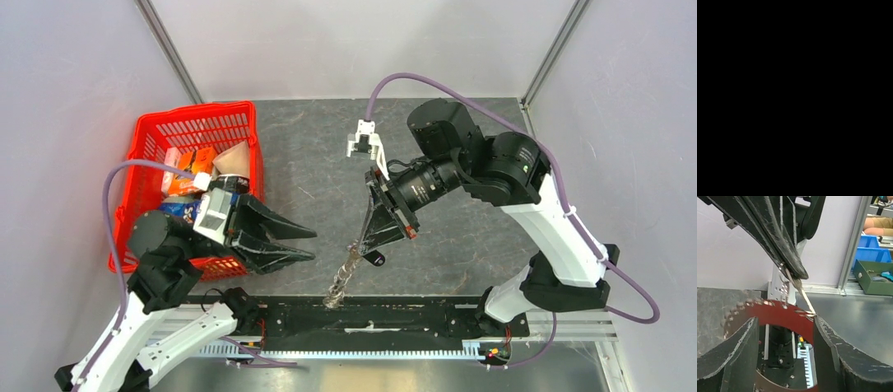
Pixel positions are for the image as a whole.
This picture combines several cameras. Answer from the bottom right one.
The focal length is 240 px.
Prompt: How much further from the lens than the spot at pixel (749, 220) is the spot at pixel (863, 284)? Round it. Don't use digits.
Response: seventy-nine centimetres

Prompt: Calculate the distance from the spot at pixel (762, 244) to the spot at pixel (863, 284). Round it. Don't use digits.
Response: eighty-four centimetres

Prompt: Hey, which is nearer the camera, the spot at pixel (782, 206) or the spot at pixel (762, 244)?
Response: the spot at pixel (762, 244)

Prompt: Depth-wise, which is further back, the spot at pixel (784, 384) or the spot at pixel (727, 243)?
Response: the spot at pixel (727, 243)

